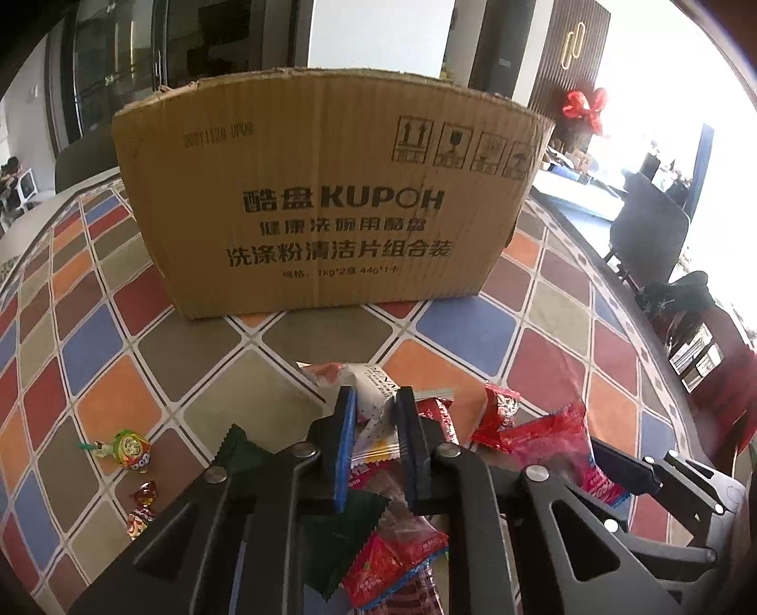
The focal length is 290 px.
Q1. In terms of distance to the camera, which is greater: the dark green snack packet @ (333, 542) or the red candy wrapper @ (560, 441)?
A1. the red candy wrapper

